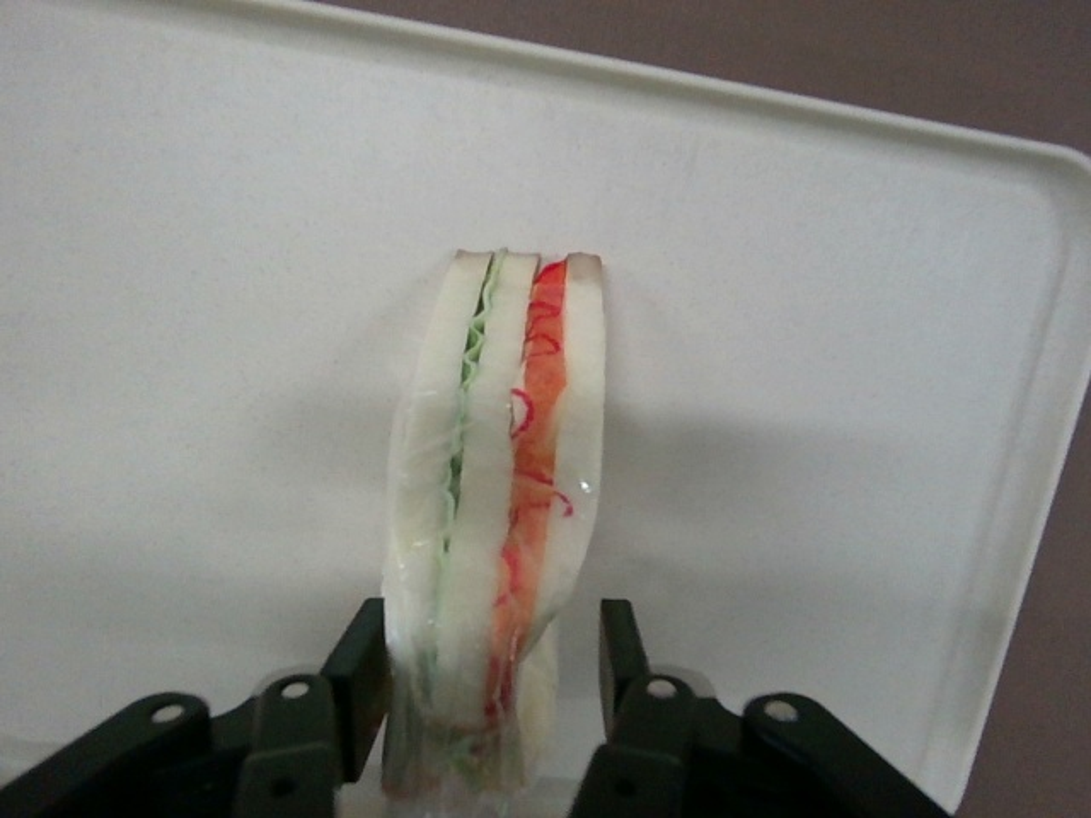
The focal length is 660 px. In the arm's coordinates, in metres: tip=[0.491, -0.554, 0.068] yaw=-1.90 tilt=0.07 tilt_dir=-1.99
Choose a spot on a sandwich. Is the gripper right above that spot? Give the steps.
Sandwich: pixel (503, 512)
Where the gripper would land: (501, 629)
Offset right in the picture ≈ 0.001 m
Offset up in the picture ≈ 0.037 m
Picture right, in the arm's axes = (cos(yaw), sin(yaw)) = (cos(-1.90), sin(-1.90)) = (-0.323, -0.946)
Picture up, in the arm's axes = (-sin(yaw), cos(yaw)) = (0.946, -0.323)
Move = offset right × picture right + offset up × picture up = 0.001 × (-0.323, -0.946) + 0.037 × (0.946, -0.323) = (0.035, -0.013) m
New position = tip + move = (0.491, -0.554) + (0.035, -0.013) = (0.526, -0.567) m
Distance to move = √(0.035² + (-0.013)²) = 0.037 m
Lined up (within 0.02 m)? 0.037 ≥ 0.02, so no
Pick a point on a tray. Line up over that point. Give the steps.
Tray: pixel (819, 341)
Where the gripper would land: (501, 629)
Offset right in the picture ≈ 0.111 m
Offset up in the picture ≈ 0.066 m
Picture right, in the arm's axes = (cos(yaw), sin(yaw)) = (cos(-1.90), sin(-1.90)) = (-0.323, -0.946)
Picture up, in the arm's axes = (-sin(yaw), cos(yaw)) = (0.946, -0.323)
Move = offset right × picture right + offset up × picture up = 0.111 × (-0.323, -0.946) + 0.066 × (0.946, -0.323) = (0.027, -0.126) m
New position = tip + move = (0.491, -0.554) + (0.027, -0.126) = (0.518, -0.680) m
Distance to move = √(0.027² + (-0.126)²) = 0.129 m
Lined up before moving (within 0.02 m)? 0.129 ≥ 0.02, so no
